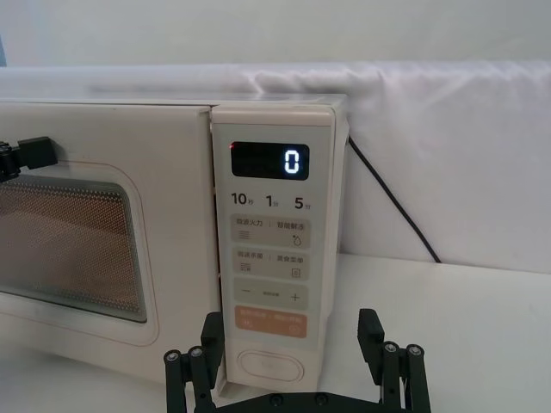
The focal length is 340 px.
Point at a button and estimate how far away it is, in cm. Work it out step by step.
Position in the image: (263, 365)
Endpoints: (238, 360), (303, 371)
Span in pixels = sqrt((303 - 238)^2 + (371 - 360)^2) = 66 px
Physical span ≈ 5.6 cm
Distance from the camera = focal length * physical span / span in pixels = 340 * 5.6 / 66 = 28.8 cm
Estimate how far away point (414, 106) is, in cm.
45.9
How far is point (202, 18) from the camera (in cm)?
61.0
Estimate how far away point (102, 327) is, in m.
0.315
